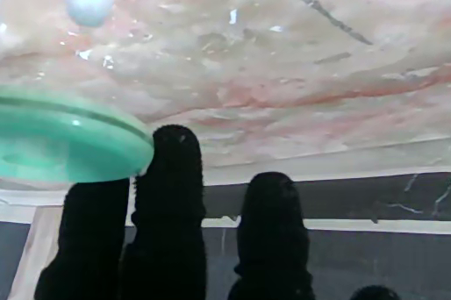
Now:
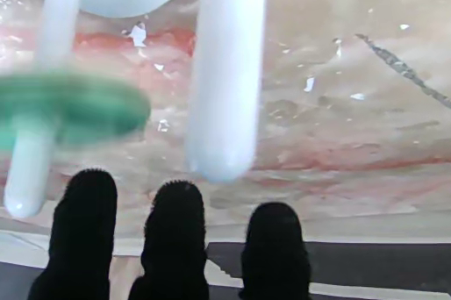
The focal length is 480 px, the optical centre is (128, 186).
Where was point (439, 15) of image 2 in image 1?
out of view
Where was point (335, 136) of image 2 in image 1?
[263, 71]
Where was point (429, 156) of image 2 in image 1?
[348, 90]
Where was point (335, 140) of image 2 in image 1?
[264, 75]
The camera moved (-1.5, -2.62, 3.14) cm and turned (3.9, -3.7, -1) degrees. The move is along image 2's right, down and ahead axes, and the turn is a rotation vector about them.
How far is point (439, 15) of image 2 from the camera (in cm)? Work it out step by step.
Match in image 1: out of view, so can't triangulate
Depth ≈ 19.3 cm
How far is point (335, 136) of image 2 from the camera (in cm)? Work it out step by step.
Match in image 1: (263, 71)
Lens distortion: small
Without the rotation = (263, 71) rotated by (-3.9, 3.7, 1) degrees = (297, 106)
Shift in x = 297 - 335 = -38 px
Pixels from centre = 297 - 128 = 169 px
Depth = (focal length * move right - pixels from centre * move ahead) / shift = (480 * (-1.5) - 169 * 3.14) / (-38) = (-720 - 530.66) / (-38) = -1250.66 / (-38) = 32.9 cm
